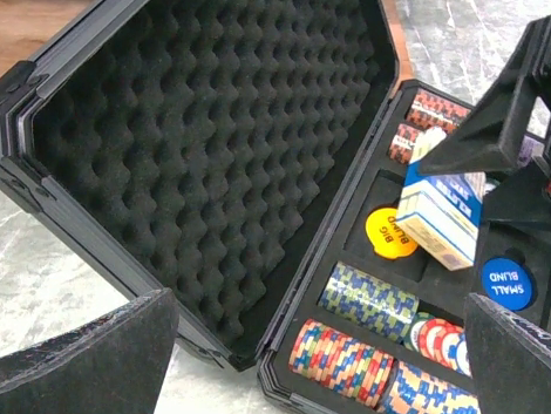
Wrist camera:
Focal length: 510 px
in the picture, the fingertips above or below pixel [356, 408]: Above
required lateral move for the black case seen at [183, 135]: Left
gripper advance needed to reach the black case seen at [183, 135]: 15.7 centimetres
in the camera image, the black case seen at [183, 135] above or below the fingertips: Above
